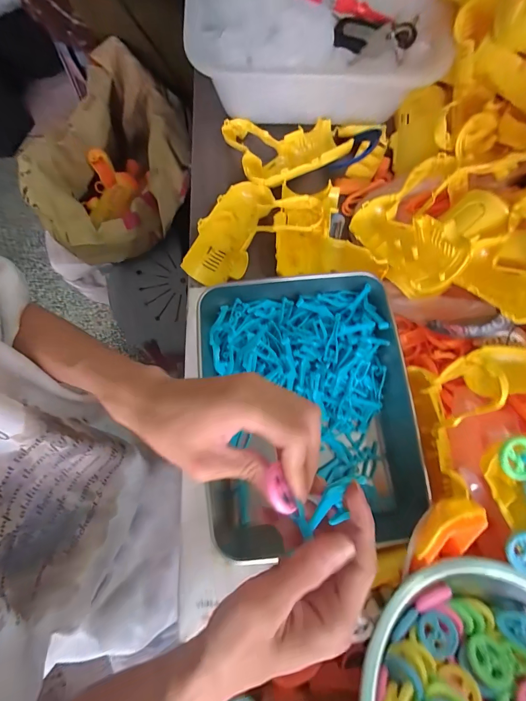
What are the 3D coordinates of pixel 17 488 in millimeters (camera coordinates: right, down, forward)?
(-214, 120, 275)

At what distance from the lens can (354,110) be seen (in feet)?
1.292

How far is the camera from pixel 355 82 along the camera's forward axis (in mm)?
350

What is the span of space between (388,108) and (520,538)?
18.71 inches

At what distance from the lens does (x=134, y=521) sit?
388 millimetres

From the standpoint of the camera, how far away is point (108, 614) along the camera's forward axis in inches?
13.93

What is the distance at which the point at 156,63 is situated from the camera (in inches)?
27.63

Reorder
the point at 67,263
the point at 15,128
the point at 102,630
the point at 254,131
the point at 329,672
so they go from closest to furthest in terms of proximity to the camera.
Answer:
the point at 329,672 → the point at 102,630 → the point at 254,131 → the point at 67,263 → the point at 15,128

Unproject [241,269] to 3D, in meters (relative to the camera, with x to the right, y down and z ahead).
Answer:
(-0.024, -0.091, 0.353)

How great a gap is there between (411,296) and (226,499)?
0.290 meters

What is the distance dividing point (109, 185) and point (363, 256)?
24.47 inches

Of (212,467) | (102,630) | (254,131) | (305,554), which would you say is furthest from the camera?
(254,131)

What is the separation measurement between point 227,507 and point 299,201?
34.1 cm

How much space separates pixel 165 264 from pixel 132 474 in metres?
0.476

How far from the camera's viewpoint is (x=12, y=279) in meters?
0.284

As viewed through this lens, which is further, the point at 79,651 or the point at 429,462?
the point at 79,651

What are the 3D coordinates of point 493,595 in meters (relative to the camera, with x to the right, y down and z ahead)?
(0.187, 0.199, 0.257)

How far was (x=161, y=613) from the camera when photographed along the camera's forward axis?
14.19 inches

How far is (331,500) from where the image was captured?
0.657 feet

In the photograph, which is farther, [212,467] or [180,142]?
[180,142]

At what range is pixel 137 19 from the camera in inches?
24.56

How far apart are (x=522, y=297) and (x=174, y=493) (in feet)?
1.411

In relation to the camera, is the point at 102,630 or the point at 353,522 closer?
the point at 353,522
